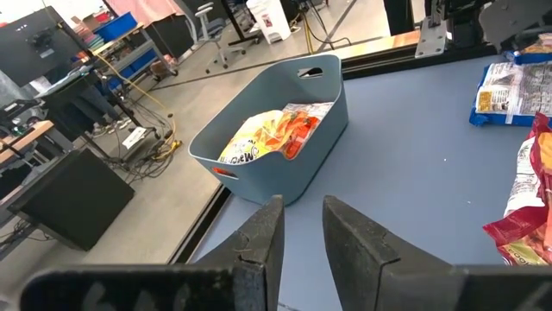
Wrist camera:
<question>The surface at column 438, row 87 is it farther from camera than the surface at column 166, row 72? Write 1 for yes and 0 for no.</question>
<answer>0</answer>
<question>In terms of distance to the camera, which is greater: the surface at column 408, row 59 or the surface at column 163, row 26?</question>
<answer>The surface at column 163, row 26</answer>
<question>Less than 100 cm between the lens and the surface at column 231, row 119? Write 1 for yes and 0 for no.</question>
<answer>1</answer>
